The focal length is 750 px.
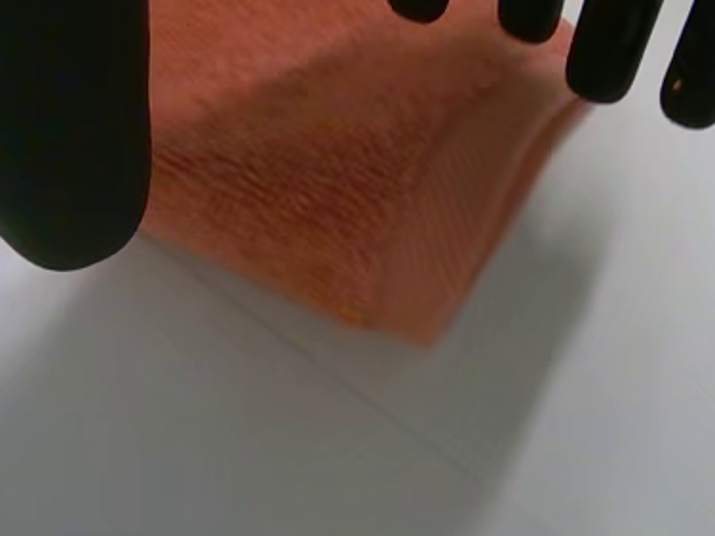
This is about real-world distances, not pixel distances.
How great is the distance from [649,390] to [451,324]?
0.194 feet

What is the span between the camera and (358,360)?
159mm

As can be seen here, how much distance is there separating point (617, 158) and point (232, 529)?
0.586 ft

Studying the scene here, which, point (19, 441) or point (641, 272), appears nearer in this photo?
point (19, 441)

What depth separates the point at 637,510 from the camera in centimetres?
16.8

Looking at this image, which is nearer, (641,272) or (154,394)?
(154,394)

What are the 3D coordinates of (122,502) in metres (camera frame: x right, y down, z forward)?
(-0.037, 0.037, 0.126)

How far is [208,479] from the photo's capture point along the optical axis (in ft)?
0.438

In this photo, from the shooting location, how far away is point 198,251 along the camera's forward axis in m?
0.159

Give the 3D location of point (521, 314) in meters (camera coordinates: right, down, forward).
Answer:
(0.041, 0.011, 0.186)

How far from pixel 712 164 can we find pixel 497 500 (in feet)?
0.596

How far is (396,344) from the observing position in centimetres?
16.5

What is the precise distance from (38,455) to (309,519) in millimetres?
46

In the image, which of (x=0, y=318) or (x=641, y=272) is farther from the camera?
(x=641, y=272)

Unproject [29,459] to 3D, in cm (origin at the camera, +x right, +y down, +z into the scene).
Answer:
(-5.1, 3.0, 12.5)

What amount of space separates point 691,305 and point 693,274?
0.014m

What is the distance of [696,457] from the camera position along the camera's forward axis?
184 mm

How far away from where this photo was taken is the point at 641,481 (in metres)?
0.173

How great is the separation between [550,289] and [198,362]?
96mm

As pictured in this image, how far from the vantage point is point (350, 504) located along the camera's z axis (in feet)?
0.463

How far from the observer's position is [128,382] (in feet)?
0.451
